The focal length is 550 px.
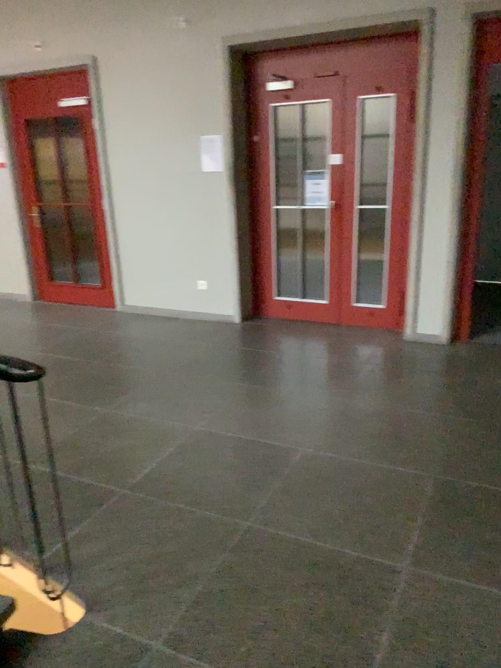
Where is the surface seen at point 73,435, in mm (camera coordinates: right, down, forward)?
(-1030, 638, 3219)

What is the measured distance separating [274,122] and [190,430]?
3005mm

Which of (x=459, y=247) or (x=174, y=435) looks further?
(x=459, y=247)

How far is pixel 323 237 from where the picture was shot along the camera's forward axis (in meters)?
4.99

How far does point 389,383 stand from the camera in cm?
379

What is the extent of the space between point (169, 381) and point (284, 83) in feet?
9.02

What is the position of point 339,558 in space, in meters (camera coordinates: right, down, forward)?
(0.35, 0.91, 2.16)

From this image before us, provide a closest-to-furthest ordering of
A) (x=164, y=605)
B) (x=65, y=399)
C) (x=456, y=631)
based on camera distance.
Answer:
(x=456, y=631) → (x=164, y=605) → (x=65, y=399)

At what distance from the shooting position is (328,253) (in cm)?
497

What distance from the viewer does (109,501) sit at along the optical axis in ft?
8.50

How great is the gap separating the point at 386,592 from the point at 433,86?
351 cm

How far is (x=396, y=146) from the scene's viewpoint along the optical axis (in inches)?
175

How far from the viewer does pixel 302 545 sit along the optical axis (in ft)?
7.35

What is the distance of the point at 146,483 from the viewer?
2729 mm

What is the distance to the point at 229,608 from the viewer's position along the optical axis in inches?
76.6

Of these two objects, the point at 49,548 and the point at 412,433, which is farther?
the point at 412,433

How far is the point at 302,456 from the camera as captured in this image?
2916 millimetres

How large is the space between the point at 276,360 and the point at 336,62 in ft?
8.15

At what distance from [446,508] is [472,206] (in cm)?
265

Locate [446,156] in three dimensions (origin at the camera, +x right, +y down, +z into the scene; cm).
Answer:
(149, -129, 418)

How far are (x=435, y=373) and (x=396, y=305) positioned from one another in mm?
1028

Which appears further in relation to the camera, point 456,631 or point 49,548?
point 49,548

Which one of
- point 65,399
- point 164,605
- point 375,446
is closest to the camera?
point 164,605
